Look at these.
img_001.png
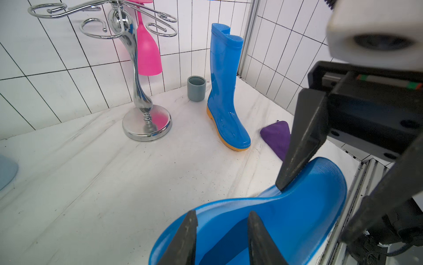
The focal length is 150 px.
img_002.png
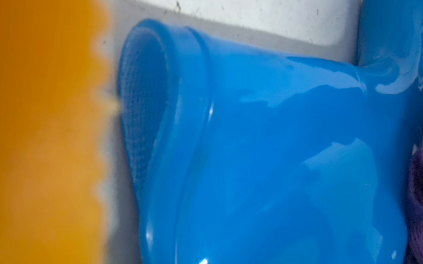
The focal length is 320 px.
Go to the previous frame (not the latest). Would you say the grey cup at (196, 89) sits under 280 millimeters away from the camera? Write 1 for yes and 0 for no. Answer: 0
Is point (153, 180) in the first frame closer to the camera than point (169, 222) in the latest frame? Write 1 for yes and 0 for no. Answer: 0
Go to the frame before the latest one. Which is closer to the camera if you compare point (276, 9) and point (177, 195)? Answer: point (177, 195)
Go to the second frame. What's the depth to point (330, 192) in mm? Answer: 147
